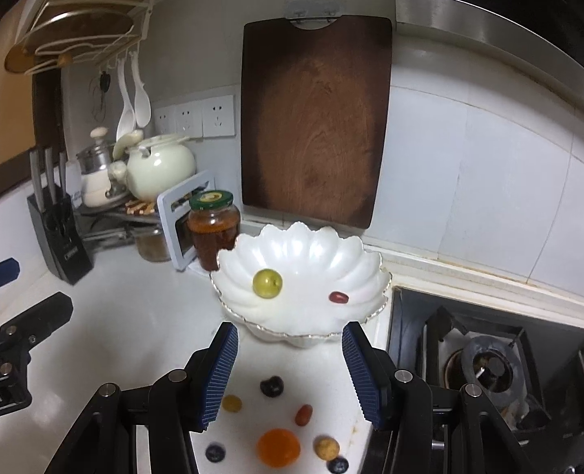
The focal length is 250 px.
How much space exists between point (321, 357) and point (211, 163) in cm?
46.5

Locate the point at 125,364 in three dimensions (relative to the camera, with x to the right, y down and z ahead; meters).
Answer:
(-0.249, 0.183, 0.277)

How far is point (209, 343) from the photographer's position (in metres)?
0.332

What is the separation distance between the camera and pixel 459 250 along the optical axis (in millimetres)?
424

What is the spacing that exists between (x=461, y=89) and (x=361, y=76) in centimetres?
17.4

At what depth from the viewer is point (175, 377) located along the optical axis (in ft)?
0.226

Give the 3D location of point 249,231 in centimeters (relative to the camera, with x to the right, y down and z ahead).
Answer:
(-9.8, -1.3, 57.7)

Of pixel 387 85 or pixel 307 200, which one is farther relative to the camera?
pixel 307 200

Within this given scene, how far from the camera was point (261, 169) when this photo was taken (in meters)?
0.477

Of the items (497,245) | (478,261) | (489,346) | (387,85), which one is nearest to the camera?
(489,346)

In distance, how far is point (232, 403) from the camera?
9.69 inches

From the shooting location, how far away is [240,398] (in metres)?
0.258

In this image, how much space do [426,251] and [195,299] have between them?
0.452m

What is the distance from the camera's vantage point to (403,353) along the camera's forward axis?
0.312 m

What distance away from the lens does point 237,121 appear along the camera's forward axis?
47.1 cm

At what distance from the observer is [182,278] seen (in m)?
0.461

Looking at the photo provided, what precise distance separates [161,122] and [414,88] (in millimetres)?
567

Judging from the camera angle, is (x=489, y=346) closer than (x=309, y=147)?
Yes

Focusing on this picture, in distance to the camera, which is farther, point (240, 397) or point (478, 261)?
point (478, 261)

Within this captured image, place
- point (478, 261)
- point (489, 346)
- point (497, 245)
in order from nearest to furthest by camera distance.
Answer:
point (489, 346)
point (497, 245)
point (478, 261)

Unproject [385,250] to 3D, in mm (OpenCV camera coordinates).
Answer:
(189, 25, 485)

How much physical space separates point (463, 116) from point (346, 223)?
0.980 ft

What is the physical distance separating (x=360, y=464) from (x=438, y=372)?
141 millimetres
